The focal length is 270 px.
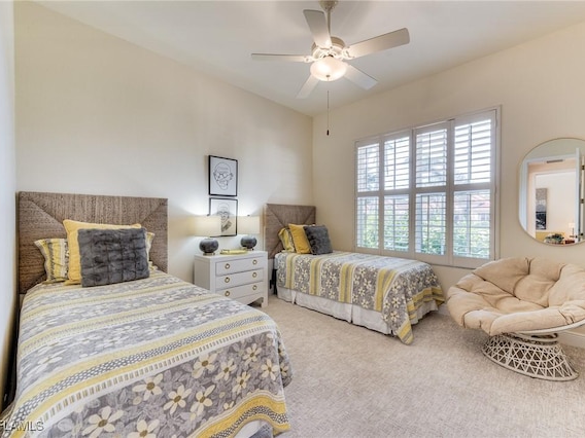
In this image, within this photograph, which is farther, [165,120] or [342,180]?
[342,180]

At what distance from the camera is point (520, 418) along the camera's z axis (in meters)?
1.48

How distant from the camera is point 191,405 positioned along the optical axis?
109 centimetres

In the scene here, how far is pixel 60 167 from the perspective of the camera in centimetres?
235

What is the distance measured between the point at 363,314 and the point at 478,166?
2.06 meters

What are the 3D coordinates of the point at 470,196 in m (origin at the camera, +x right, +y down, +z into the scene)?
(2.00, -0.25, 2.91)

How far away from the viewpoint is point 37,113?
2.24 metres

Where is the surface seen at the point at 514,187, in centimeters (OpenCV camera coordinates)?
(227, -32, 263)

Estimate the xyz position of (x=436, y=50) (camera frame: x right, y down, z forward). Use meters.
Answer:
(1.49, -1.74, 2.69)

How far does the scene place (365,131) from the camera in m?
3.90

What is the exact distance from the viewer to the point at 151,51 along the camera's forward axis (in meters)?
2.86

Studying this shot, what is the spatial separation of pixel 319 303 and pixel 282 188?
186 centimetres

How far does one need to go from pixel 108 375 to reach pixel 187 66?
3.23 m

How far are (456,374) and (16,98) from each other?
395 centimetres

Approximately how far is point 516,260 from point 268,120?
3457mm

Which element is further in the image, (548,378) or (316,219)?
(316,219)

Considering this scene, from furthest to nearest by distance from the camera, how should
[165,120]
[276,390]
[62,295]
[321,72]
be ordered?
[165,120] → [321,72] → [62,295] → [276,390]

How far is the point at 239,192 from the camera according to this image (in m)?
3.62

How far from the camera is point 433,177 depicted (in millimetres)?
3203

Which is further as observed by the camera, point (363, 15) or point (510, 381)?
point (363, 15)

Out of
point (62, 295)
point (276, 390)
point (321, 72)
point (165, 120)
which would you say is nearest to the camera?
point (276, 390)

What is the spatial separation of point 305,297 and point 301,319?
16.7 inches

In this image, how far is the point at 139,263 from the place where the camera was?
7.09 ft
